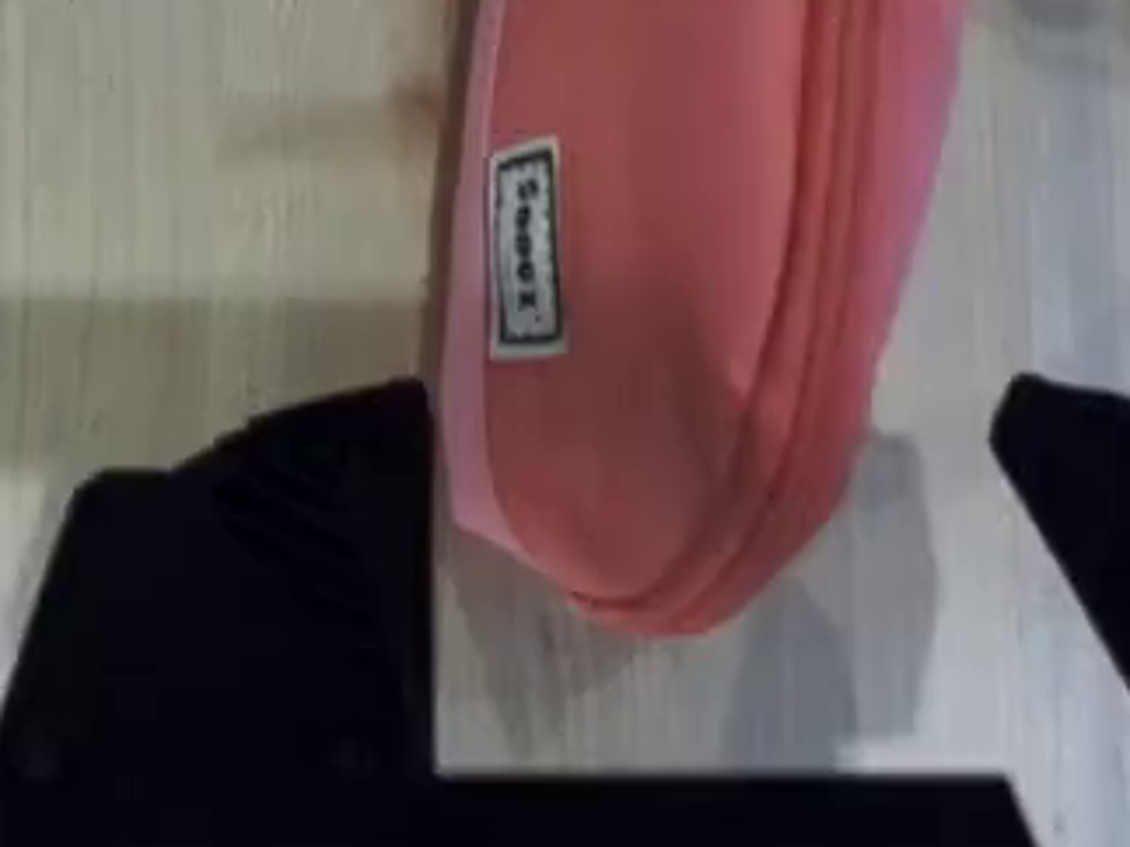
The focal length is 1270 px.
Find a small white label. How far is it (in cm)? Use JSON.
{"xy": [523, 246], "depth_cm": 22.3}
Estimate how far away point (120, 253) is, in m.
0.25
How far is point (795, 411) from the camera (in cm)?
18.5
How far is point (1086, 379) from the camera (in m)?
0.29
